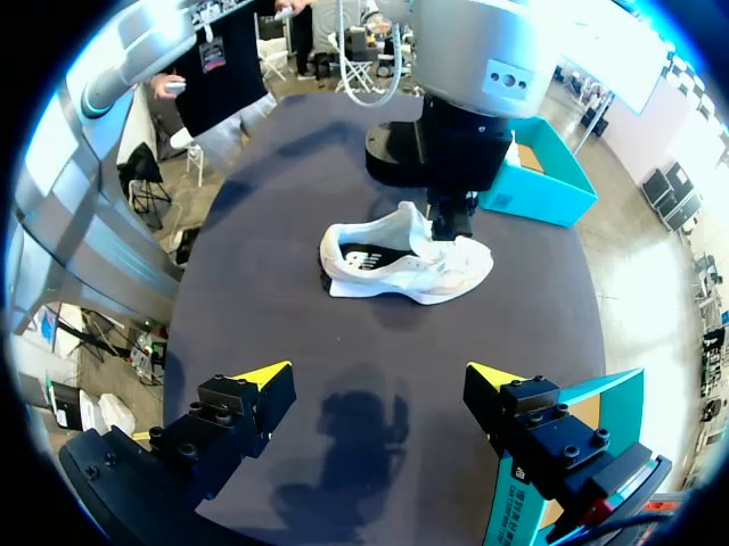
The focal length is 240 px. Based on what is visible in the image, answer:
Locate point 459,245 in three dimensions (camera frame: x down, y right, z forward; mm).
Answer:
(-55, 125, 365)

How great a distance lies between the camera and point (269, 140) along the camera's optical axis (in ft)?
1.857

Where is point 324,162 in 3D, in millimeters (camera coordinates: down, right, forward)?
(-288, -139, 527)

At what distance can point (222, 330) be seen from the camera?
13.97 inches

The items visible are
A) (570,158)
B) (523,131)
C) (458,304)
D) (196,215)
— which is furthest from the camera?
(196,215)

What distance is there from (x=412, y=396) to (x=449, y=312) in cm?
15.4

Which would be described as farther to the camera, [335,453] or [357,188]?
[357,188]

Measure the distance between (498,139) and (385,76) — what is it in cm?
357.6

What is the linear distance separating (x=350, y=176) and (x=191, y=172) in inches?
83.48

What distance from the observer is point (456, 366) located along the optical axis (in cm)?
36.0

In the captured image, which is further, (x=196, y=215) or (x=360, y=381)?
(x=196, y=215)

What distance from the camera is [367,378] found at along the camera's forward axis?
347 millimetres

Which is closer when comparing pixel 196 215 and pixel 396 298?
pixel 396 298

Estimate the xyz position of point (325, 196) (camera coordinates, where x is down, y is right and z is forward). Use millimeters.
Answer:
(-178, -118, 481)

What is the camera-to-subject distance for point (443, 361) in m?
0.363

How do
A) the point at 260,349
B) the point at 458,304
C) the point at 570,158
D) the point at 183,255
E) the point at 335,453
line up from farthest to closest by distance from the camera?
the point at 183,255 > the point at 570,158 > the point at 458,304 > the point at 260,349 > the point at 335,453

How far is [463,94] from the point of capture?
0.100 metres

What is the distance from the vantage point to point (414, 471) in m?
0.286

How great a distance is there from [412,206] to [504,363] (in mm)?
306

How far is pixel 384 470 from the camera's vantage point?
28.6 centimetres

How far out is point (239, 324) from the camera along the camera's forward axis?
1.189 feet

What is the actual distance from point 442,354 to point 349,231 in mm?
242

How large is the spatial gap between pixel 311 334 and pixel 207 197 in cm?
177.8
